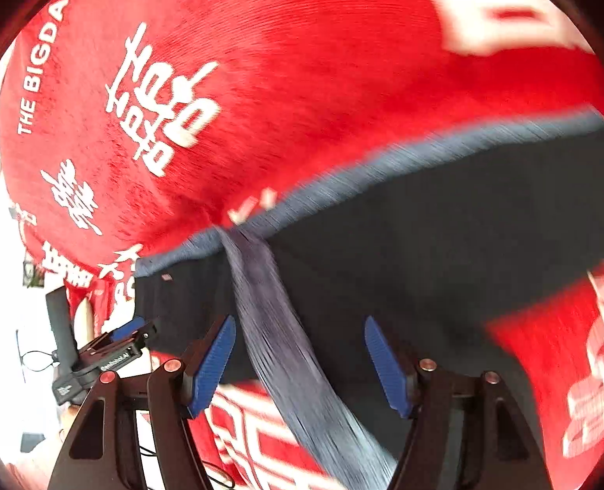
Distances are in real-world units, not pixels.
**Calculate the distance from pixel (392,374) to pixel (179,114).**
25.3 centimeters.

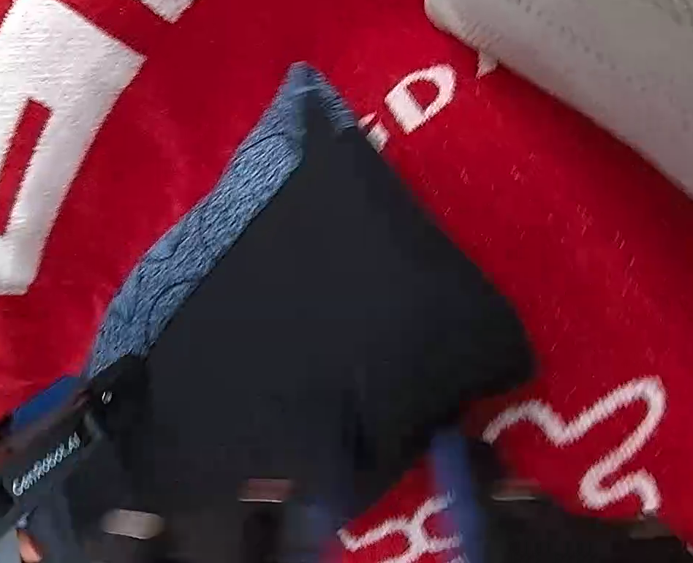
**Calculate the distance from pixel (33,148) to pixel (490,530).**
27.3 centimeters.

